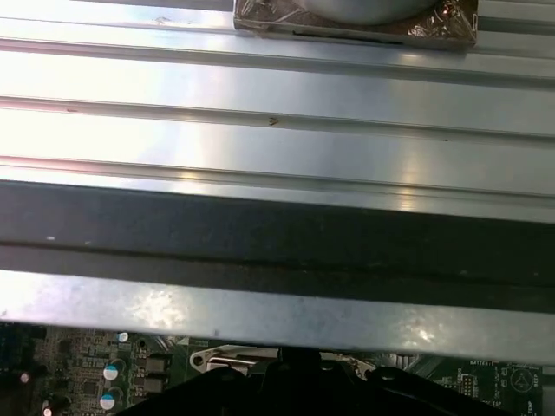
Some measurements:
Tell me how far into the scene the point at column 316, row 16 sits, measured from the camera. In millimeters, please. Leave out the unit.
222
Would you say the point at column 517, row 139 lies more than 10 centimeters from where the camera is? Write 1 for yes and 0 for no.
1
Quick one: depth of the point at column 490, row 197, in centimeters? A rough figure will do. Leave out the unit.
22
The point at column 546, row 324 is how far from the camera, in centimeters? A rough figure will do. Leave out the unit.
11
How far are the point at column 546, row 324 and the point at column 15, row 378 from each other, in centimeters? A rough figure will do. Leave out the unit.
24
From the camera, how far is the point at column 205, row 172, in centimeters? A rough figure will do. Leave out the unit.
23
